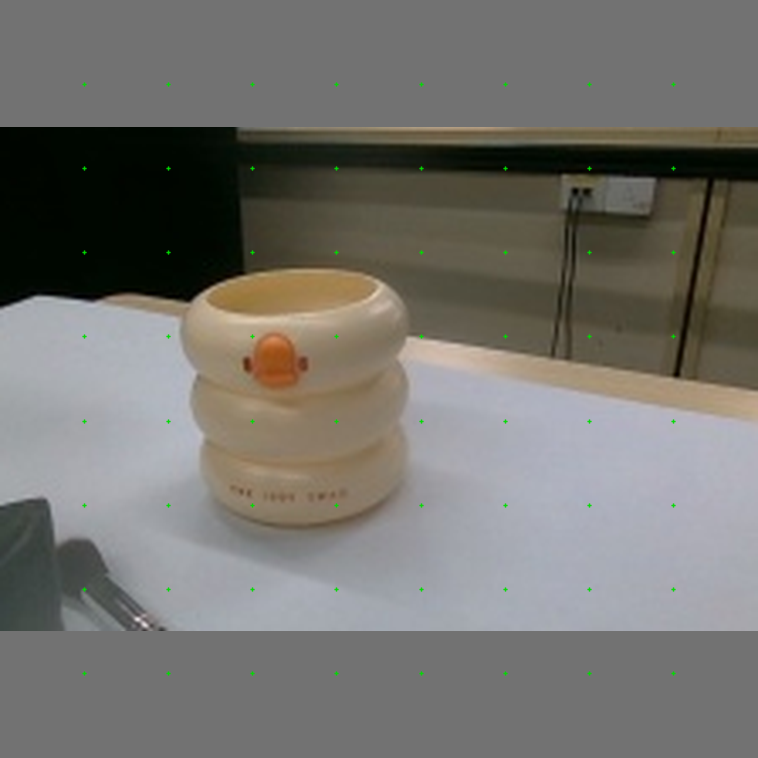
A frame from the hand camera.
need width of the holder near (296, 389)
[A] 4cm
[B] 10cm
[B]
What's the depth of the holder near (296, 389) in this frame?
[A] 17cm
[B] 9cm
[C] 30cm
[C]
